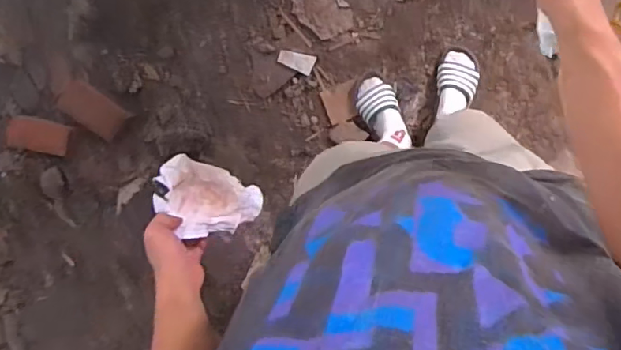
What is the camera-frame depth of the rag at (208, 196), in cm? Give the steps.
Opposite edges: (152, 196), (263, 196)
Actual span across the view ≈ 16.6 cm
Apparent span = 263 − 152 = 111 px
Focal length ≈ 510 px
Distance from the camera = focal length × actual span / apparent span = 510 × 16.6 / 111 = 76.3 cm
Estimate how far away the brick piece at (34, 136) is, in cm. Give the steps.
Opposite edges: (5, 129), (69, 141)
Actual span across the view ≈ 19.3 cm
Apparent span = √((69 − 5)² + (141 − 129)²) = 65 px
Distance from the camera = focal length × actual span / apparent span = 510 × 19.3 / 65 = 151.4 cm
